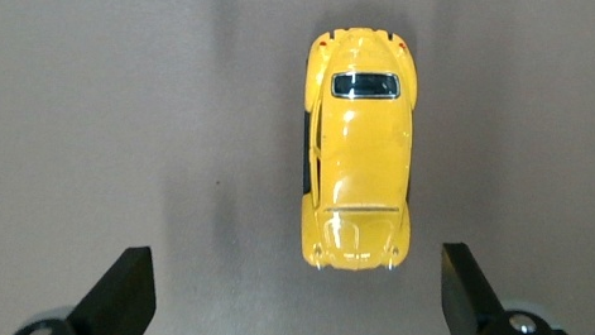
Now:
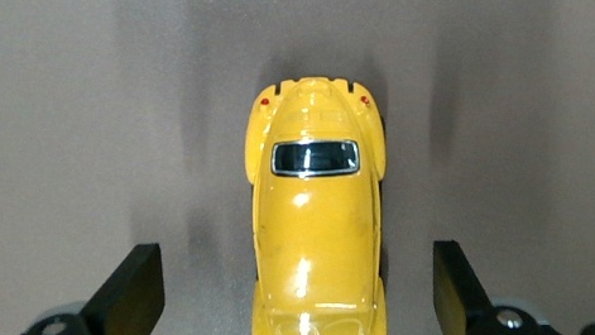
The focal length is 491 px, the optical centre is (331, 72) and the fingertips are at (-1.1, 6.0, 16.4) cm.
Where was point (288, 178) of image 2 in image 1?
[344, 99]
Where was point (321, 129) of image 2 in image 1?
[369, 64]
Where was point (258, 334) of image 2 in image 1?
[307, 233]
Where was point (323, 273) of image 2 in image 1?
[365, 177]
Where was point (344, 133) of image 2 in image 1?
[387, 68]
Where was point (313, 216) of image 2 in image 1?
[362, 130]
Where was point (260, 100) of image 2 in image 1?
[319, 43]
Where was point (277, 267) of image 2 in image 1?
[330, 171]
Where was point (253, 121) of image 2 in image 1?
[312, 61]
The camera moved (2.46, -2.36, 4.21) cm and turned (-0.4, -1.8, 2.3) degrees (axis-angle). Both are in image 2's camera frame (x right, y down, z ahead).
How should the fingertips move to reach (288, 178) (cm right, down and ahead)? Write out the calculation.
In image 1: (344, 99)
Lens distortion: small
With the camera's turn undone = (344, 99) rotated by (0.4, 1.8, -2.3) degrees = (360, 95)
Parallax in y = 95 − 178 = -83 px
Pixels from centre = 95 − 72 = 23 px
Depth = (focal length × move down − pixels from centre × move ahead) / parallax = (491 × (-2.36) − 23 × 4.21) / (-83) = (-1158.76 − 96.83) / (-83) = -1255.59 / (-83) = 15.1 cm
Right of the camera = (x − centre x) × depth / focal length = (288 − 331) × 15.1 / 491 = -1.3 cm
Down from the camera = (y − centre y) × depth / focal length = (178 − 72) × 15.1 / 491 = 3.3 cm
Offset = (right, down, depth) − fingertips = (-1.3, 3.3, 15.1) − (-1.1, 6.0, 16.4) = (-0.2, -2.7, -1.3) cm
Would closing now pinch that exact spot? no
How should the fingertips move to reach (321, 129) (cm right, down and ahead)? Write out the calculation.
In image 1: (369, 64)
Lens distortion: small
With the camera's turn undone = (369, 64) rotated by (0.4, 1.8, -2.3) degrees = (384, 59)
Parallax in y = 59 − 129 = -70 px
Pixels from centre = 59 − 72 = -13 px
Depth = (focal length × move down − pixels from centre × move ahead) / parallax = (491 × (-2.36) − (-13) × 4.21) / (-70) = (-1158.76 − (-54.73)) / (-70) = -1104.03 / (-70) = 15.8 cm
Right of the camera = (x − centre x) × depth / focal length = (321 − 331) × 15.8 / 491 = -0.3 cm
Down from the camera = (y − centre y) × depth / focal length = (129 − 72) × 15.8 / 491 = 1.8 cm
Offset = (right, down, depth) − fingertips = (-0.3, 1.8, 15.8) − (-1.1, 6.0, 16.4) = (0.8, -4.2, -0.6) cm
Would closing now pinch that exact spot? no
